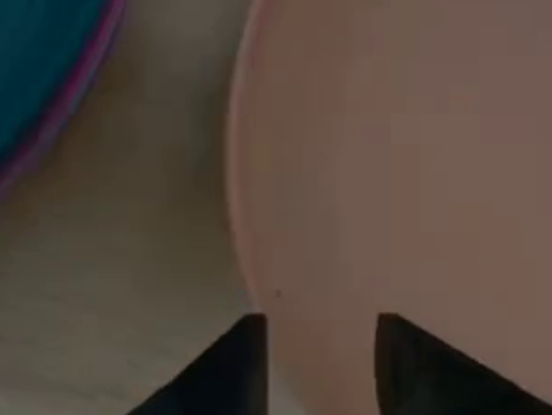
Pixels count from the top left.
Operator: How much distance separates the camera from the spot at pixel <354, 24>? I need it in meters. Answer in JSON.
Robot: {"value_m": 0.158}
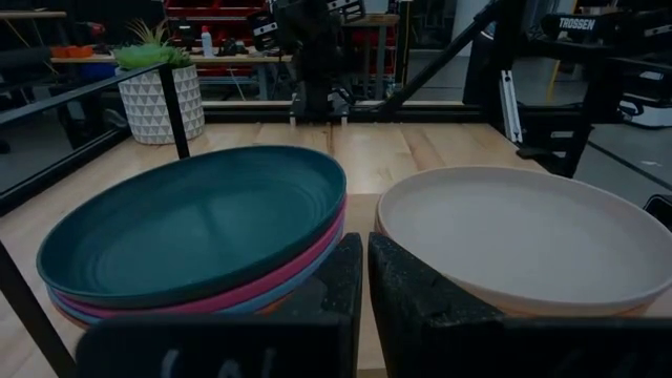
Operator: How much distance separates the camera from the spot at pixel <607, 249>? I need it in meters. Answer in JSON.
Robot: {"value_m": 0.235}
